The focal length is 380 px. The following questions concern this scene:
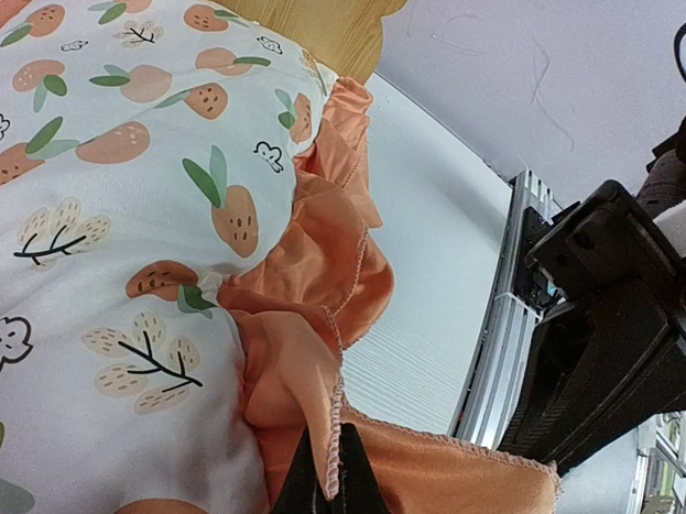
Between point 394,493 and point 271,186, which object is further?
point 271,186

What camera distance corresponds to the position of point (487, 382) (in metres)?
0.439

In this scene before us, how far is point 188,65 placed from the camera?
21.6cm

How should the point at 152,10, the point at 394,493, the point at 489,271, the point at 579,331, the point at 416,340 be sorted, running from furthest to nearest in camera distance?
the point at 489,271, the point at 416,340, the point at 152,10, the point at 579,331, the point at 394,493

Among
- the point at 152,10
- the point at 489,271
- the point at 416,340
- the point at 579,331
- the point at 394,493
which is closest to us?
the point at 394,493

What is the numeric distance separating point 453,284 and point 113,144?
1.411 ft

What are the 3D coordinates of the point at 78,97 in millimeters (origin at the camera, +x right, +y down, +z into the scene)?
(-158, -95, 172)

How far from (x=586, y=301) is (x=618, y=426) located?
49 mm

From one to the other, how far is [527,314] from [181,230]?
1.679 ft

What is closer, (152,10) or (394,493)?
(394,493)

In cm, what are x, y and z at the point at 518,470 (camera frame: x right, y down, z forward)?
(4.9, 5.9, 8.5)

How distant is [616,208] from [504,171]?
0.647 m

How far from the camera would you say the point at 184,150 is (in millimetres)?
182

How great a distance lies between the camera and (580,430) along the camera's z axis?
3.46 inches

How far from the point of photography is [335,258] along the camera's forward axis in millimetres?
265

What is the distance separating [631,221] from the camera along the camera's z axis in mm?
102

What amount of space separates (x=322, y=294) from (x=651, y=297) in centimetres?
20.0

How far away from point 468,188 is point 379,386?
0.367m

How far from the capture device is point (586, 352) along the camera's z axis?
96 mm

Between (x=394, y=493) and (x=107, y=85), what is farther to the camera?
(x=107, y=85)

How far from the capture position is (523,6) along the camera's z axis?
0.448 meters

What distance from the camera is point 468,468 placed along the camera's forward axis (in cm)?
8.9

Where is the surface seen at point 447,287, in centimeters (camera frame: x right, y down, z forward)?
(13.8, 4.1, 48.1)
